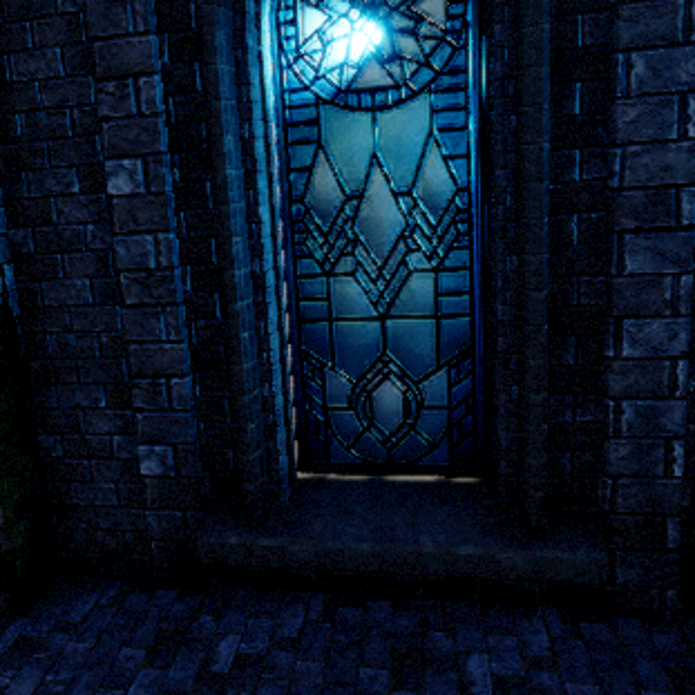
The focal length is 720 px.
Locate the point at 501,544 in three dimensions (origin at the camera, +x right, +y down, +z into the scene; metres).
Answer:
(0.87, 1.16, 4.52)

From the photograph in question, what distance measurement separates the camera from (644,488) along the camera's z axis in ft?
15.2

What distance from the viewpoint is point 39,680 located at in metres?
4.19

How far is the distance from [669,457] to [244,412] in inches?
99.3

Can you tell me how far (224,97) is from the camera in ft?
13.2

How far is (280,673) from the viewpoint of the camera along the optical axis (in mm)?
4297

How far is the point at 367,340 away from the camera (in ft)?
16.4

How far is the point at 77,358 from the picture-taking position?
479 cm

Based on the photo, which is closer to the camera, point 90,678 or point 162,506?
point 90,678

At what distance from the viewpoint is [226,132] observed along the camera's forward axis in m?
4.08

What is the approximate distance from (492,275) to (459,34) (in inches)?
59.2

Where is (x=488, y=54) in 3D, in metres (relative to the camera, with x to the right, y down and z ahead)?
(0.81, -1.77, 4.40)

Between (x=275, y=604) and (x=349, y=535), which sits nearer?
(x=349, y=535)

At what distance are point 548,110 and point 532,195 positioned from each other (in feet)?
1.52

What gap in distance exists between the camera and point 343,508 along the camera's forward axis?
16.1 ft

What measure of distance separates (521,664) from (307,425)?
197 cm

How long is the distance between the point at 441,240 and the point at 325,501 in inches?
75.7

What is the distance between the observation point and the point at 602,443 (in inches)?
183

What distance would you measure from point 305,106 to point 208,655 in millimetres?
3545

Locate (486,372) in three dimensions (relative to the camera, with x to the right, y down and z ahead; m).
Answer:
(0.88, 0.15, 5.00)
